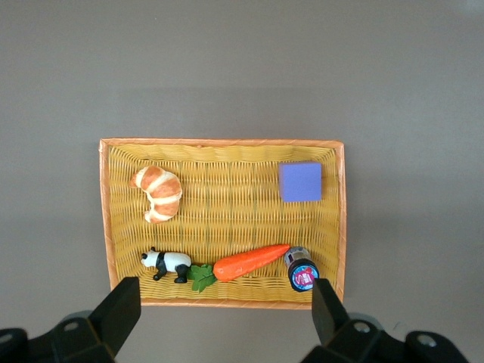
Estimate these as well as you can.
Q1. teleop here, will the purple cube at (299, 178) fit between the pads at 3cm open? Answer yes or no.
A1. No.

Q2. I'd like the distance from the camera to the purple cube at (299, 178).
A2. Roughly 46.7cm.

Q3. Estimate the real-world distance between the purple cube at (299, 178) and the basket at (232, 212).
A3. Roughly 14.4cm.

